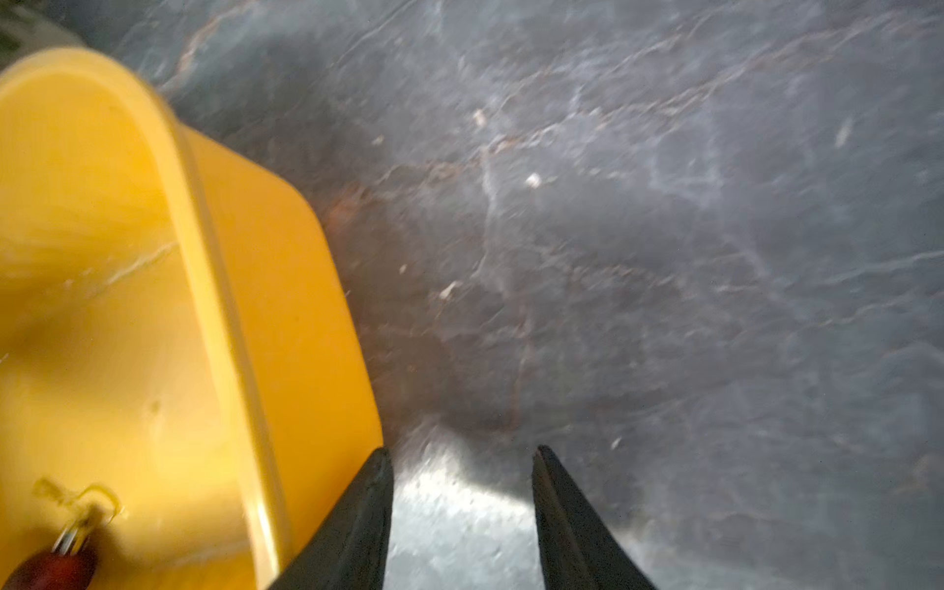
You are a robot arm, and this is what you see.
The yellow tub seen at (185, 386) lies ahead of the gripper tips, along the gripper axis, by 5.1 cm.
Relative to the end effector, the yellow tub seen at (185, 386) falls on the left.
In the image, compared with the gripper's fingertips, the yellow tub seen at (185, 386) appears higher.
